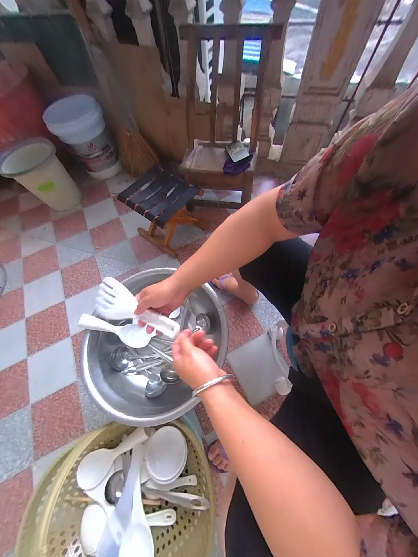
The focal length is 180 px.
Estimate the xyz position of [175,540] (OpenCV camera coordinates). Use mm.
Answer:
(-73, 579, 407)

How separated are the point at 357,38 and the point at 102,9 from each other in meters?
1.119

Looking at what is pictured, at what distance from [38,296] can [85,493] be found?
84.3 centimetres

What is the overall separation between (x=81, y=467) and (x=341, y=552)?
0.580 meters

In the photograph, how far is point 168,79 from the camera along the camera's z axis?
1056mm

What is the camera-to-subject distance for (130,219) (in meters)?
1.008

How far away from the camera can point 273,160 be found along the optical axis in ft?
3.662

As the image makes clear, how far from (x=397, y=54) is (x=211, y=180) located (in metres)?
0.761

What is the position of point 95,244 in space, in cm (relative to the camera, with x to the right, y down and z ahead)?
(-62.2, -18.8, 100.5)

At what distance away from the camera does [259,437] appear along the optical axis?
22.5 centimetres

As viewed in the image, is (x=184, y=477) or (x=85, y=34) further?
(x=85, y=34)

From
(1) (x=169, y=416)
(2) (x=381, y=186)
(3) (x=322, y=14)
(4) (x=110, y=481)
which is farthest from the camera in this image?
(3) (x=322, y=14)

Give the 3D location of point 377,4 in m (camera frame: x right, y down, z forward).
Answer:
(0.503, -0.818, 0.550)

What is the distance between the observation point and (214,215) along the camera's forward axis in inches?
41.07

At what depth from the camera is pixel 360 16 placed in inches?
21.66

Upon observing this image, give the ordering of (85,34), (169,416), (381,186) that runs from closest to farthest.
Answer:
(381,186), (169,416), (85,34)

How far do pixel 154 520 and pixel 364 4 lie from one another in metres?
1.472

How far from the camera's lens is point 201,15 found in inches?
31.18

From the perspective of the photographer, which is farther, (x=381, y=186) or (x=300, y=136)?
(x=300, y=136)

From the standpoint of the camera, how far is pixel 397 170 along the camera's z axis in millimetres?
170

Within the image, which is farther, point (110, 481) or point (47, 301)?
point (47, 301)

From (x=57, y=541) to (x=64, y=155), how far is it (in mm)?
1520

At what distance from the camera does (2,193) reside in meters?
1.225
